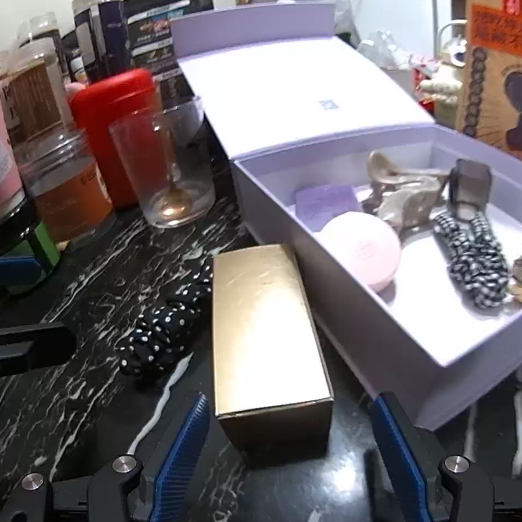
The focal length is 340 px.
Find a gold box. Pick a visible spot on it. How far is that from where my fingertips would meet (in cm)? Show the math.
Where the fingertips would meet: at (293, 400), depth ≈ 12.9 cm
Gold box: at (271, 384), depth ≈ 12.3 cm
Forward = object depth − fingertip depth = 12.3 − 12.9 = -0.6 cm
Right of the fingertips ≈ -0.8 cm
Down from the fingertips ≈ -0.8 cm
Distance = √(forward² + right² + down²) = √((-0.6)² + (-0.8)² + (-0.8)²) = 1.3 cm
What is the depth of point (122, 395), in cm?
16.8
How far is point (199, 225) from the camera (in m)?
0.289
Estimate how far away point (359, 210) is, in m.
0.240
